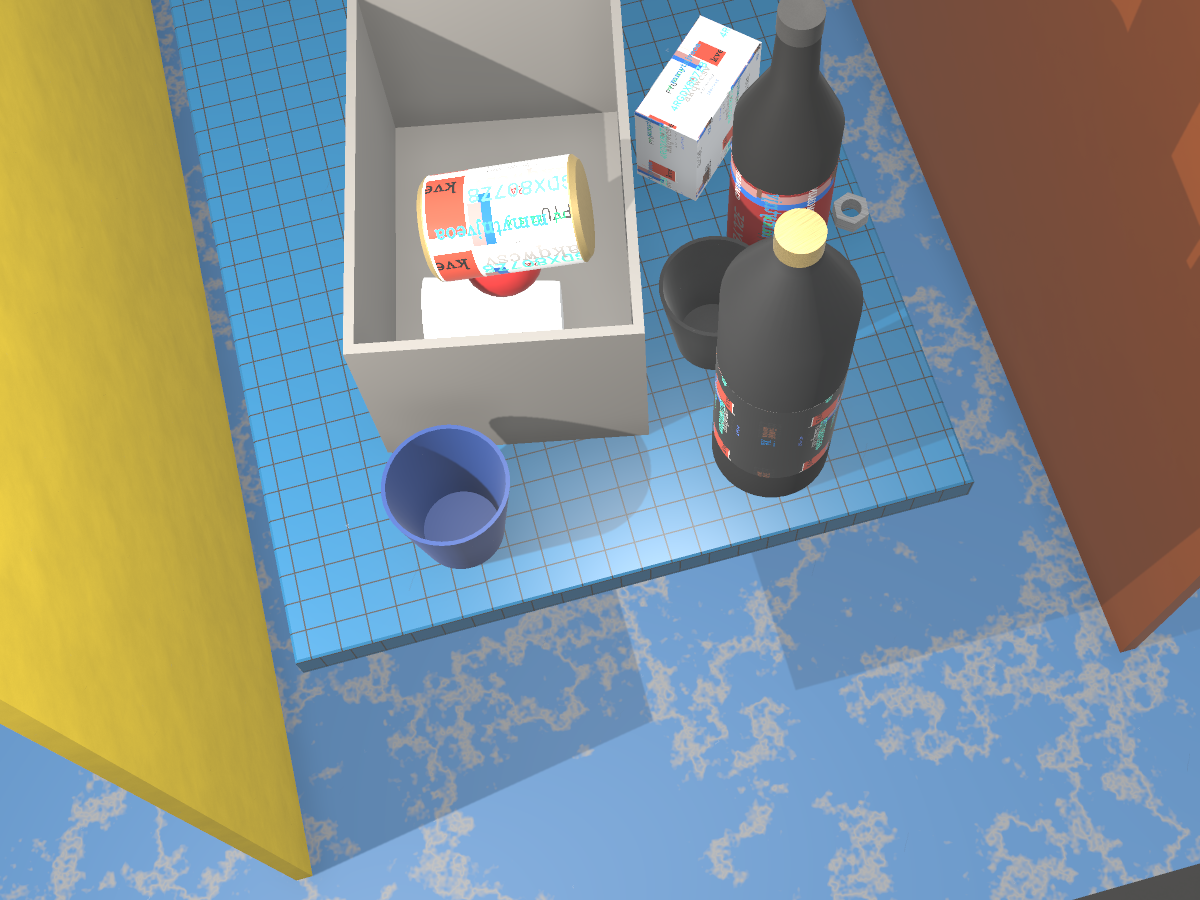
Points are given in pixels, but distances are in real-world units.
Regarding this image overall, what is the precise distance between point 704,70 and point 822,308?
1.159 feet

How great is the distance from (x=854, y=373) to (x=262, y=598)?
103.7cm

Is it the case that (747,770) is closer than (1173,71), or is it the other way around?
(1173,71)

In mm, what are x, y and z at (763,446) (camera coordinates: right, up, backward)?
(112, 2, -1046)

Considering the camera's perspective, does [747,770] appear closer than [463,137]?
No

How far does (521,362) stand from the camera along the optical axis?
103.1 cm

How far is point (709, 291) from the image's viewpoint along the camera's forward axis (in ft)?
3.871

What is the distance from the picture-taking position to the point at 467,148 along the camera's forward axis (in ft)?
4.137

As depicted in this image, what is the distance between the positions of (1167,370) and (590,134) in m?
0.670

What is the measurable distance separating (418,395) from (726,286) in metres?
0.255

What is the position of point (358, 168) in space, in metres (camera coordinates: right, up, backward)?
(-0.171, 0.199, -1.075)

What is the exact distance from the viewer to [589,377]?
1059 mm

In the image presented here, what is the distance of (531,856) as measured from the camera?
1.815 m

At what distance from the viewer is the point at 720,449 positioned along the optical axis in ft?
3.640

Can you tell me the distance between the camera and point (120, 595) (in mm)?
1316

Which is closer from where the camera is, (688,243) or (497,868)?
(688,243)

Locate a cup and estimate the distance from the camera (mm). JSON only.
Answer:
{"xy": [448, 494], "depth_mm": 1142}

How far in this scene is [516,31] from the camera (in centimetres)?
116.5
